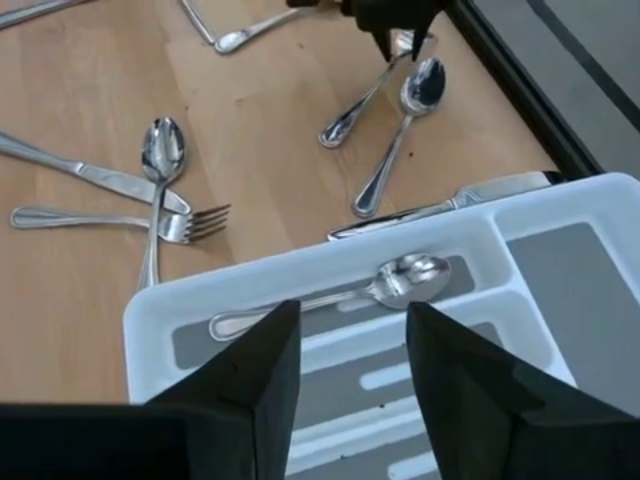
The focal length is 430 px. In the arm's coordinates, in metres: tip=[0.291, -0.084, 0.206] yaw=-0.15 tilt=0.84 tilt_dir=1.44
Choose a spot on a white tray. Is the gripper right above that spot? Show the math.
White tray: at (580, 267)
Going straight down, the gripper lands at: (337, 411)
Gap right in the picture ~ 0.196 m
Gap up in the picture ~ 0.109 m
Picture right, in the arm's axes = (cos(yaw), sin(yaw)) = (cos(-0.15), sin(-0.15)) = (0.989, -0.149)
Picture up, in the arm's axes = (-sin(yaw), cos(yaw)) = (0.149, 0.989)
Move = gap right * picture right + gap up * picture up = 0.196 * (0.989, -0.149) + 0.109 * (0.149, 0.989) = (0.210, 0.079) m
Goal = tip + move = (0.291, -0.084) + (0.210, 0.079) = (0.501, -0.005) m
Length of the move = sqrt(0.210**2 + 0.079**2) = 0.224 m
Lined up (within 0.02 m)? 0.224 >= 0.02, so no
